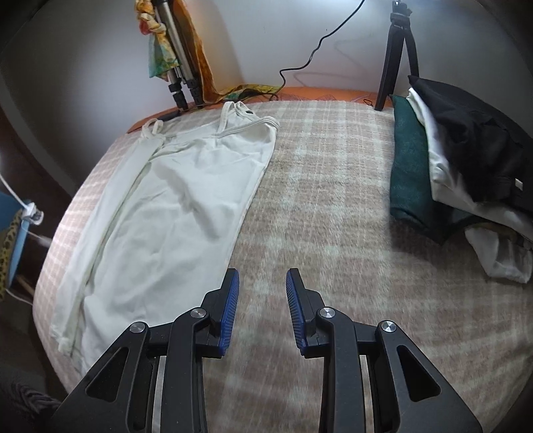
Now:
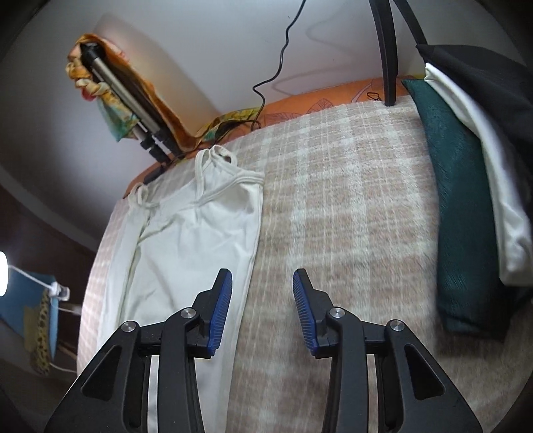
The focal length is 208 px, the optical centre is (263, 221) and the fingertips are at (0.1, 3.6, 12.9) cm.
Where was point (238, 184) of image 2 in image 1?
[262, 123]
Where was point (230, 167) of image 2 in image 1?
[253, 116]
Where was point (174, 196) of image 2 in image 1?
[193, 130]
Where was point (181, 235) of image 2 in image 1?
[200, 154]
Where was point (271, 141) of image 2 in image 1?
[285, 109]
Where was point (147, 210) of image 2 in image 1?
[161, 138]
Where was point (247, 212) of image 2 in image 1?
[264, 142]
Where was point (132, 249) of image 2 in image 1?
[142, 164]
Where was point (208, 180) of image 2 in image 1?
[230, 122]
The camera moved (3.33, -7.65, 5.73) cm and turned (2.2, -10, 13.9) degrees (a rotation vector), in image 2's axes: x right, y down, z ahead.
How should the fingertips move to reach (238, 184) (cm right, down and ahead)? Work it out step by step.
Same point in image 1: (262, 123)
Lens distortion: too large to triangulate
Depth ≈ 17.8 cm
Right of the camera = (x − centre x) × depth ÷ focal length = (238 − 263) × 17.8 ÷ 208 = -2.1 cm
Down from the camera = (y − centre y) × depth ÷ focal length = (184 − 221) × 17.8 ÷ 208 = -3.2 cm
Offset = (right, down, depth) − fingertips = (-2.1, -3.2, 17.8) − (0.1, 3.6, 12.9) = (-2.2, -6.8, 4.9) cm
If I closed now, would that point be between the fingertips? no
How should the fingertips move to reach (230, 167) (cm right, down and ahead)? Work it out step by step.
Same point in image 1: (253, 116)
Lens distortion: too large to triangulate
Depth ≈ 22.1 cm
Right of the camera ≈ -3.6 cm
Down from the camera ≈ -6.0 cm
Offset = (right, down, depth) − fingertips = (-3.6, -6.0, 22.1) − (0.1, 3.6, 12.9) = (-3.7, -9.6, 9.2) cm
If I closed now, would that point be between the fingertips? no
